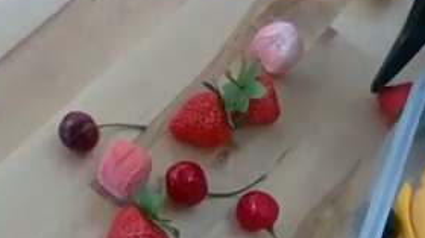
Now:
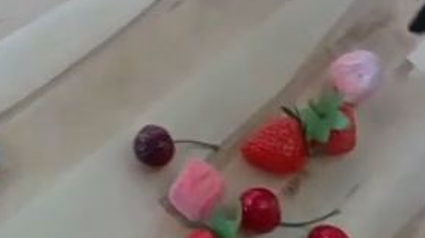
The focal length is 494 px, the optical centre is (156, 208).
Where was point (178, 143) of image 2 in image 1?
[104, 127]
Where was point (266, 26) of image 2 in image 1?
[188, 8]
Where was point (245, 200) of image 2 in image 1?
[170, 175]
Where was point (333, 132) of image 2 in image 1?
[252, 102]
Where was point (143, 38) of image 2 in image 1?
[65, 30]
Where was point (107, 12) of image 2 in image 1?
[28, 8]
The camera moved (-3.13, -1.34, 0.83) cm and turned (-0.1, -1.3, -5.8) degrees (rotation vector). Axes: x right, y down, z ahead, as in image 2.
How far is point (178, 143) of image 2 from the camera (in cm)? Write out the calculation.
Same point in image 1: (104, 127)
Lens distortion: small
With the camera's turn undone = (104, 127) rotated by (0.1, 1.3, 5.8) degrees = (124, 122)
Shift in x = 124 − 178 = -54 px
Pixels from centre = 124 − 156 = -32 px
Depth = (focal length × move right − pixels from centre × move ahead) / shift = (494 × (-3.13) − (-32) × 0.83) / (-54) = (-1546.22 − (-26.56)) / (-54) = -1519.66 / (-54) = 28.1 cm
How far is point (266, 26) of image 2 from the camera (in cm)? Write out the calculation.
Same point in image 1: (188, 8)
Lens distortion: small
With the camera's turn undone = (188, 8) rotated by (0.1, 1.3, 5.8) degrees = (219, 11)
Shift in x = 219 − 266 = -47 px
Pixels from centre = 219 − 156 = 63 px
Depth = (focal length × move right − pixels from centre × move ahead) / shift = (494 × (-3.13) − 63 × 0.83) / (-47) = (-1546.22 − 52.29) / (-47) = -1598.51 / (-47) = 34.0 cm
